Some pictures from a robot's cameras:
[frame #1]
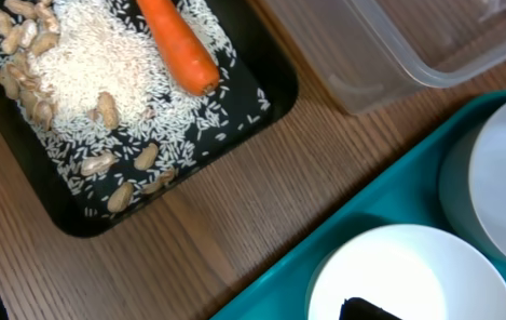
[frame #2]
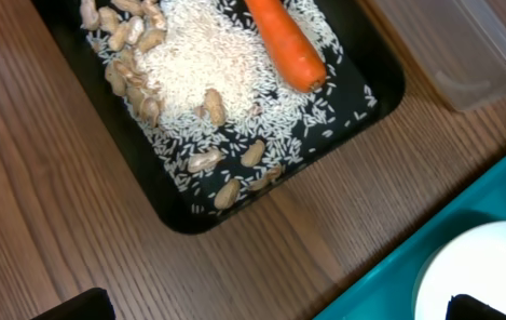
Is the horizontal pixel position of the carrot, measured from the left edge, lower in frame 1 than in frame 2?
yes

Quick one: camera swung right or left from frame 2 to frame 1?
right

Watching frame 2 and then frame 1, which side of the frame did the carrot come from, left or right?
right

